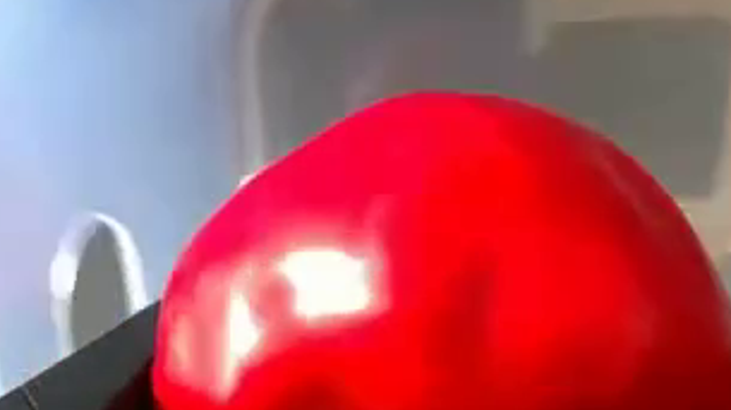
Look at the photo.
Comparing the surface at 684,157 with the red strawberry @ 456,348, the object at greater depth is the surface at 684,157.
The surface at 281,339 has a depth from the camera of 69 mm.
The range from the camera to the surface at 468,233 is 68 mm.
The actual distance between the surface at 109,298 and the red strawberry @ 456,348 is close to 126 mm.
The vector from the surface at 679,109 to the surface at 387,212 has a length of 95 mm.
